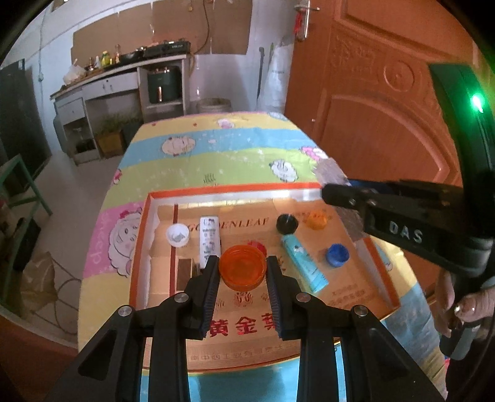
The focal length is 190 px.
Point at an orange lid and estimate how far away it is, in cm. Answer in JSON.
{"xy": [243, 264], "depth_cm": 11.8}
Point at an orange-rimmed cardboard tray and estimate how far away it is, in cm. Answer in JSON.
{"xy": [241, 338], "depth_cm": 15.5}
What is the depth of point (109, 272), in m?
0.196
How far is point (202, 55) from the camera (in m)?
1.260
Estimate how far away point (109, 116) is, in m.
1.256
